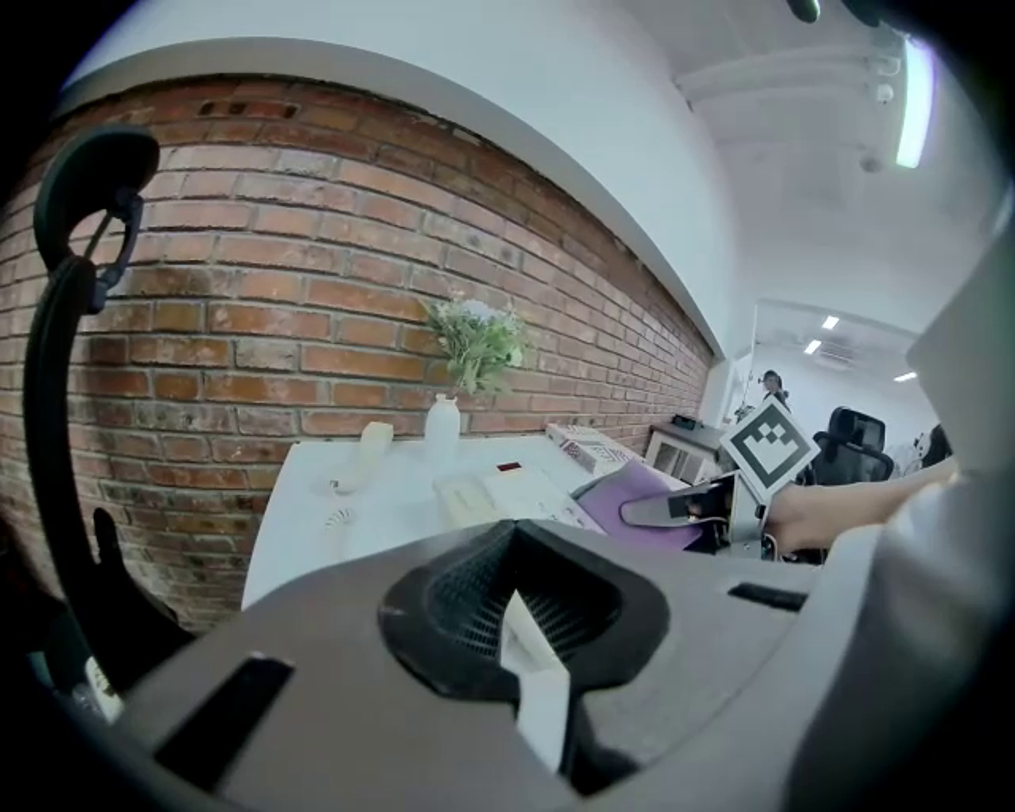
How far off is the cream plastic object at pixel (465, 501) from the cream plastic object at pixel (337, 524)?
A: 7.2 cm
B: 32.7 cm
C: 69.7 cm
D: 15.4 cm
D: 15.4 cm

